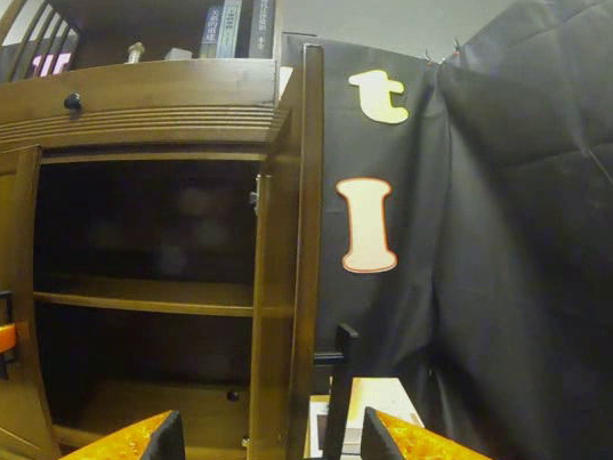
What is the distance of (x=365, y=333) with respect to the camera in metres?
1.066

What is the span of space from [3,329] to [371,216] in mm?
966

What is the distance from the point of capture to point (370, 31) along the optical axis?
4.014 ft

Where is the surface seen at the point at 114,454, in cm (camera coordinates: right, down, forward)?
(-6.2, 8.3, 8.6)

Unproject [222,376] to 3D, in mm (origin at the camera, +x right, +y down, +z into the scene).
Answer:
(-199, 396, 795)

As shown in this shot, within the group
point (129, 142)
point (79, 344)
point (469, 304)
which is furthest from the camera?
point (469, 304)

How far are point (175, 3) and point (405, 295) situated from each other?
1138 millimetres

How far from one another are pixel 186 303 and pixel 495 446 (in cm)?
81.4

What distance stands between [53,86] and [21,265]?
309 mm

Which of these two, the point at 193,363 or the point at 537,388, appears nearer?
the point at 537,388

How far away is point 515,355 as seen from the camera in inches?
27.71

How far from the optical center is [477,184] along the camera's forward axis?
96.8 centimetres

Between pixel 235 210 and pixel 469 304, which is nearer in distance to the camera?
pixel 235 210

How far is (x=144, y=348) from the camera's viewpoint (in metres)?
0.756

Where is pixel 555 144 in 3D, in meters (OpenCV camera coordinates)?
(0.565, -0.233, 0.671)

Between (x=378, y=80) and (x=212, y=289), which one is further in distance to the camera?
(x=378, y=80)

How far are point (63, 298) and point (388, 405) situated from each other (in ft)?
1.984

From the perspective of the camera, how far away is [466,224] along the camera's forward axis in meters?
1.000

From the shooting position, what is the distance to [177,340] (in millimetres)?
772

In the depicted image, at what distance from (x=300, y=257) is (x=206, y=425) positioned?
59.3 cm

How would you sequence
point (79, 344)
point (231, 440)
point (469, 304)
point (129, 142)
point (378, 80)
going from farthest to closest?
point (378, 80) → point (469, 304) → point (79, 344) → point (231, 440) → point (129, 142)

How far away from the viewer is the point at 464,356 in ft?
2.909

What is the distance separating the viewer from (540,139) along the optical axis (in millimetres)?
722
